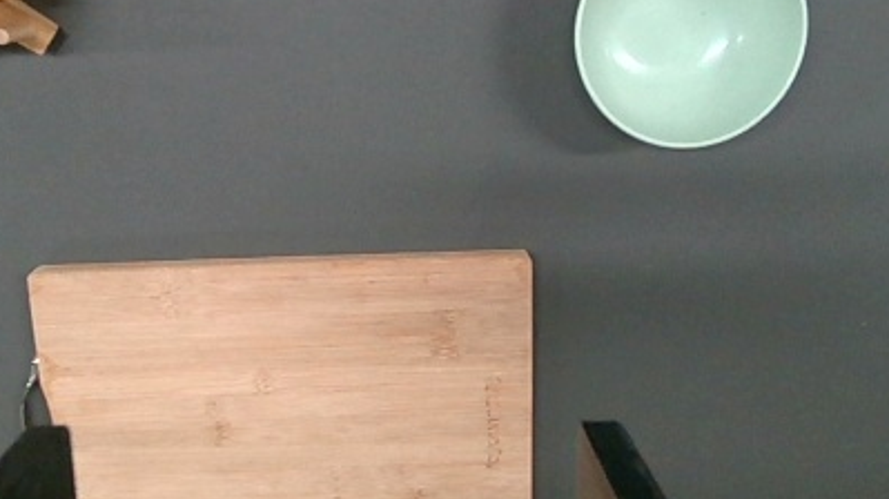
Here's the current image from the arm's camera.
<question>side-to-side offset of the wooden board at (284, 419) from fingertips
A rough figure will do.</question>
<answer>6 cm to the left.</answer>
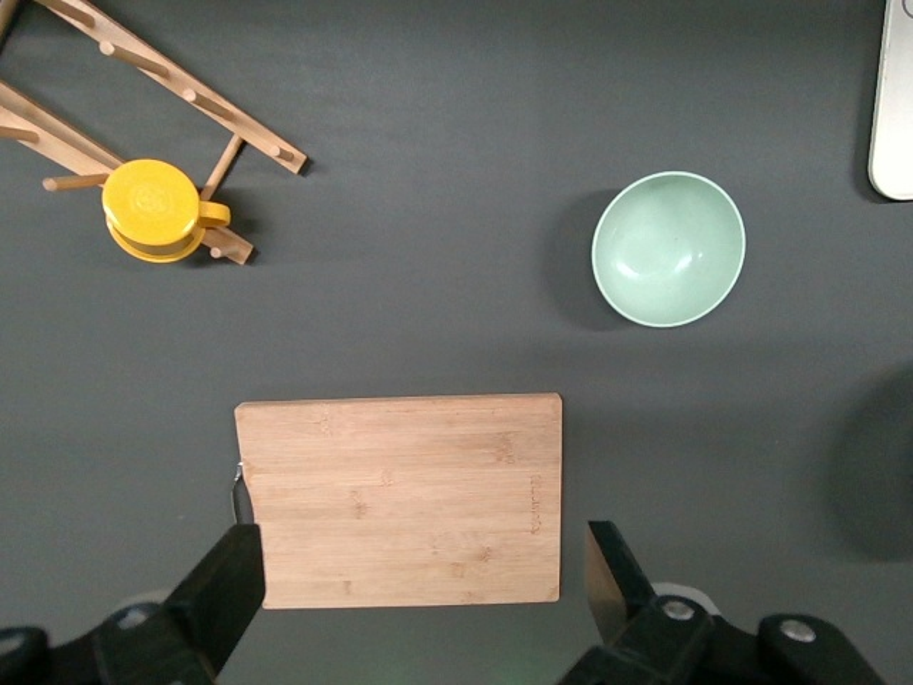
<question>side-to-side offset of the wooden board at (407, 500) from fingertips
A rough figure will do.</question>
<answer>5 cm to the left.</answer>
